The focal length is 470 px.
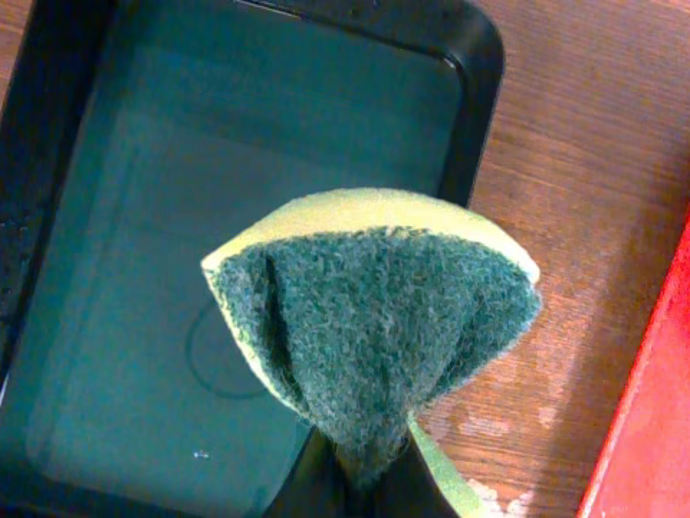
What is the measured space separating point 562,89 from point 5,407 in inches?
12.33

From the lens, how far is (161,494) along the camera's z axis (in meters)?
0.22

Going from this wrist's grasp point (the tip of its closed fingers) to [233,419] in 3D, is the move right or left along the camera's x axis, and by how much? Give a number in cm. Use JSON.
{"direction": "left", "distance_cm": 5.6}

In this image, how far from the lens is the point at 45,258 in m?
0.23

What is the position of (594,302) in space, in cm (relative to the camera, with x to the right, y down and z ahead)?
(12.5, 2.2, 22.8)

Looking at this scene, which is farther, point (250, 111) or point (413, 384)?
point (250, 111)

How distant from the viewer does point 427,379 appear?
0.237 feet

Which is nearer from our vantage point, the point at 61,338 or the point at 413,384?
the point at 413,384

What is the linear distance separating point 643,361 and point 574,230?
0.235 ft

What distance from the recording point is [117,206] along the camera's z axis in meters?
0.23

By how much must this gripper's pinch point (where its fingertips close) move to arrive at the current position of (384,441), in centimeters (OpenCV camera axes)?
(0.3, -0.6, -2.4)

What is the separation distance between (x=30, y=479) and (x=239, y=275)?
0.736ft

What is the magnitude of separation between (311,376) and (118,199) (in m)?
0.19

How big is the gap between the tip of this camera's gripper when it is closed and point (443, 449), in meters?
0.15

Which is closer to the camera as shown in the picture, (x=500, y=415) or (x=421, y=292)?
(x=421, y=292)

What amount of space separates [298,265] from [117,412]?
0.20 meters

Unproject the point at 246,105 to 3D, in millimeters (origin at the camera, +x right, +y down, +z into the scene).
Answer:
(-48, -75, 229)

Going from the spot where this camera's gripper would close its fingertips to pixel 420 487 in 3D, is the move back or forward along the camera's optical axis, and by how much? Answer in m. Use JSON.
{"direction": "back", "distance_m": 0.034}

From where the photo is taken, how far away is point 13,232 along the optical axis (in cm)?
20.6

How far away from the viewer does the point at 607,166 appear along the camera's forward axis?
0.23 metres

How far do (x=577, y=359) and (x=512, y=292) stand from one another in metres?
0.18

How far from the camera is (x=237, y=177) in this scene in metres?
0.23

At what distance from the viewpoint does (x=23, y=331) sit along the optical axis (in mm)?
225

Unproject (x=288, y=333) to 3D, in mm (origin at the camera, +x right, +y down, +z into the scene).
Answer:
(-9, 12, 75)

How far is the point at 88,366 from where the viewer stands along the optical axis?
0.23m
